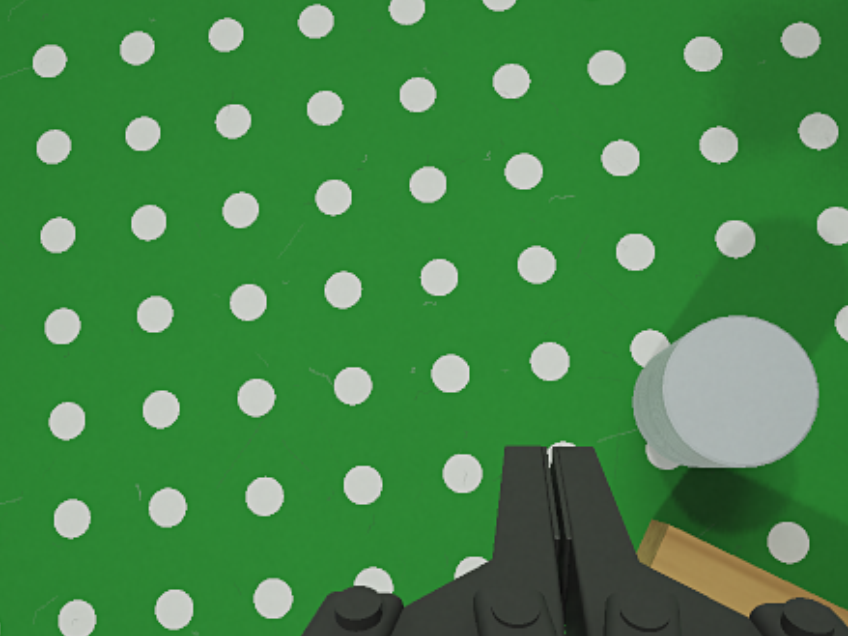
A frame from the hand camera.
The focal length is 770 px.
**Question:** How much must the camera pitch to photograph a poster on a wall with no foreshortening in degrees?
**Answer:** 78°

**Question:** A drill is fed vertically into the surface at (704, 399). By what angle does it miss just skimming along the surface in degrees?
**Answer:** 90°

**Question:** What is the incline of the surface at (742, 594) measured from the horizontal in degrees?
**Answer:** 0°

